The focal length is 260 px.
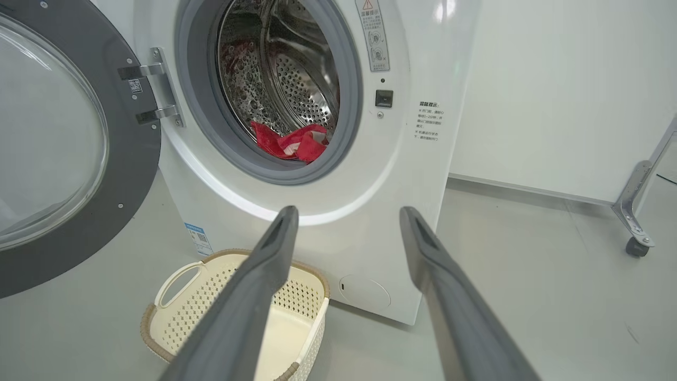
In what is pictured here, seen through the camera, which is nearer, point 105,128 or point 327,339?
point 105,128

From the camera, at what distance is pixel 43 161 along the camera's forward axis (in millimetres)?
319

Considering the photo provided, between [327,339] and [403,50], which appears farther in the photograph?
[327,339]

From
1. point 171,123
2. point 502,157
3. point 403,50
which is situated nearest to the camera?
point 403,50

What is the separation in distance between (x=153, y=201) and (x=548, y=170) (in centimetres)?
133.9

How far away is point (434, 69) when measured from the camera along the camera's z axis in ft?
0.879

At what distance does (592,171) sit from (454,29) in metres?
0.829

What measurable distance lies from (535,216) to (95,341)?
1197 mm

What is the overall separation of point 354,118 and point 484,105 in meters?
0.617

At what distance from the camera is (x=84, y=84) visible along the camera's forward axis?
0.333 meters

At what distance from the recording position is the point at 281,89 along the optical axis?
2.425 feet

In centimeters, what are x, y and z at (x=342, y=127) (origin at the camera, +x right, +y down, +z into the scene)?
(0.7, -8.3, 35.5)

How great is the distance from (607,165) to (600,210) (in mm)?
212

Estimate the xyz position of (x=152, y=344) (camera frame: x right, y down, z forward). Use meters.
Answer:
(-0.255, 0.216, 0.351)

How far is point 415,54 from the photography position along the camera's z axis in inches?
10.53

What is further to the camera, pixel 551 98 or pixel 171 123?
pixel 551 98

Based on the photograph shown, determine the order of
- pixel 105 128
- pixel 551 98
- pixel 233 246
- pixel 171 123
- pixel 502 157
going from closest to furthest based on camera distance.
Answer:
pixel 105 128 < pixel 171 123 < pixel 233 246 < pixel 551 98 < pixel 502 157

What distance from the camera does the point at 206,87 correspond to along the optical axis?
1.466 feet

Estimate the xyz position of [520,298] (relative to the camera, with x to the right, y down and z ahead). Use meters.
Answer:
(0.419, 0.251, 0.584)

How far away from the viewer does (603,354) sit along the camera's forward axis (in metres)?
0.471

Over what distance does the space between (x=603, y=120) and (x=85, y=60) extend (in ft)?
3.635

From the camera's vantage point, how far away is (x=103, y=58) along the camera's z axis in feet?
1.140

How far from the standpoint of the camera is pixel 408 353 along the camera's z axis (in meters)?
0.484
